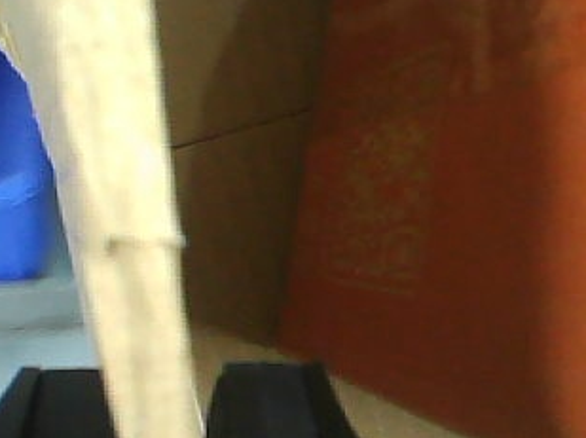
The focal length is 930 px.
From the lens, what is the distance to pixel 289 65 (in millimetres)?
297

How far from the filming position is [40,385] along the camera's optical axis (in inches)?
3.94

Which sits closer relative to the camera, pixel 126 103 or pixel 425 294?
pixel 126 103

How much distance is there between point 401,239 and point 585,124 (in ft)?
0.234

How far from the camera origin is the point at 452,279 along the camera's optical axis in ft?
0.711

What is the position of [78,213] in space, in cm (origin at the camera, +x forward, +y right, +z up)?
(7.7, -1.8, 0.0)

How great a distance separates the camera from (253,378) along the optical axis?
0.098m

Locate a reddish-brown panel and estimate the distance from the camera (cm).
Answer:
(518, 126), 20.3 cm

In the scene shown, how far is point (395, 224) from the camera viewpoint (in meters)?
0.245

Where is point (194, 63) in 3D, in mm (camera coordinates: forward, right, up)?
(278, -29, 47)

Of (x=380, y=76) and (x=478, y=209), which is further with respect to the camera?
(x=380, y=76)

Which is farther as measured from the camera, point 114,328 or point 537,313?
point 537,313

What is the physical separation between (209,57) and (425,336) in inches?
4.32

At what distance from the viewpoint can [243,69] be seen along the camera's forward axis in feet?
0.948

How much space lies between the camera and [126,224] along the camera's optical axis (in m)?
0.076

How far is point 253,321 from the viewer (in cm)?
30.0

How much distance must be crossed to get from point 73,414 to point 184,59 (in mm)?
193

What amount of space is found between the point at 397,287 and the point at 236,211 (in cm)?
7.1
